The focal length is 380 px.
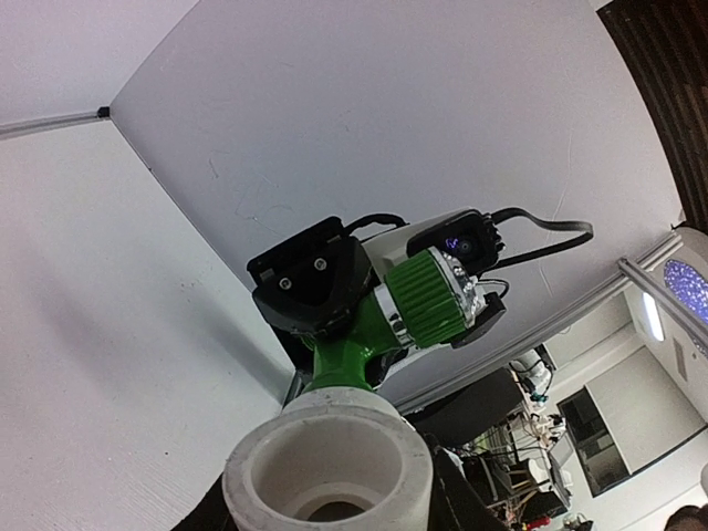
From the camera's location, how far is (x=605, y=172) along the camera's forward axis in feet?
2.145

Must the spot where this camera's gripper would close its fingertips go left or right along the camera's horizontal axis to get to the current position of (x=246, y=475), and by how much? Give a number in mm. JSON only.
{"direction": "left", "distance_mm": 21}

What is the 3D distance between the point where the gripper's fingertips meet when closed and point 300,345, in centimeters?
11.5

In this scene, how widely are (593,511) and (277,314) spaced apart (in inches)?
218.77

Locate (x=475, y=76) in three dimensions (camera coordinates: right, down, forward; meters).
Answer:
(0.247, -0.345, 0.629)

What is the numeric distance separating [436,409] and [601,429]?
15.162 ft

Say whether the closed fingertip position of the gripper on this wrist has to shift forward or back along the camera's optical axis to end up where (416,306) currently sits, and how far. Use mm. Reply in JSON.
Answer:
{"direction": "forward", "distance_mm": 45}

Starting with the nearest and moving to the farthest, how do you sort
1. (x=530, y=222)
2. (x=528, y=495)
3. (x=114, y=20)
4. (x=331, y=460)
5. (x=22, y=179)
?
(x=331, y=460) → (x=22, y=179) → (x=114, y=20) → (x=530, y=222) → (x=528, y=495)

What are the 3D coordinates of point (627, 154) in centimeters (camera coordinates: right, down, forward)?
(60.9, -22.4, 63.1)

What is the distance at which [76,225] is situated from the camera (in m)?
0.504

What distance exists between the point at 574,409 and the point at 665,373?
1.542 metres

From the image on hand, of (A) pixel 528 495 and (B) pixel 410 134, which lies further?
(A) pixel 528 495

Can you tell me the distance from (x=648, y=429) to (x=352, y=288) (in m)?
5.743

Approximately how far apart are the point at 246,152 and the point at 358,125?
23.9cm

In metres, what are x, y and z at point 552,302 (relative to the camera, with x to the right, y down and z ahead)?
(0.483, 0.102, 0.782)

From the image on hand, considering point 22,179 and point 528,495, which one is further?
point 528,495

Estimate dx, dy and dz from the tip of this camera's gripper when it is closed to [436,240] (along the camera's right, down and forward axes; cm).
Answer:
(5.3, -6.2, 12.0)

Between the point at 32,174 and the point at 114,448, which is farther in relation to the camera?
the point at 32,174

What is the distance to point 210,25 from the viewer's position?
0.645m

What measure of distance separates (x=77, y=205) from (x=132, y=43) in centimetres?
34.6

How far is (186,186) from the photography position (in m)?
0.780

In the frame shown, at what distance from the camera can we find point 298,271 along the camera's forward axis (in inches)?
7.85

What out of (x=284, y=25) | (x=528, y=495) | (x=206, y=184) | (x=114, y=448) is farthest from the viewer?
(x=528, y=495)

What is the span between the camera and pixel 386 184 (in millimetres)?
733

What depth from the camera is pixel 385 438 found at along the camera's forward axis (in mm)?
77

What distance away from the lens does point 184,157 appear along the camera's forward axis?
2.489 ft

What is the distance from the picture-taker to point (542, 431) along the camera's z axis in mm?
2431
